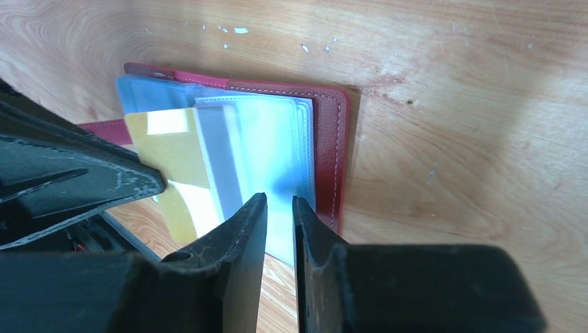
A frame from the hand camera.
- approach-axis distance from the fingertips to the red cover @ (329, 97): 0.02 m
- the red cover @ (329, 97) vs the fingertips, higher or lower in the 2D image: higher
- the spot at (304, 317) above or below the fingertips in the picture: below
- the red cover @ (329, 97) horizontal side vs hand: right
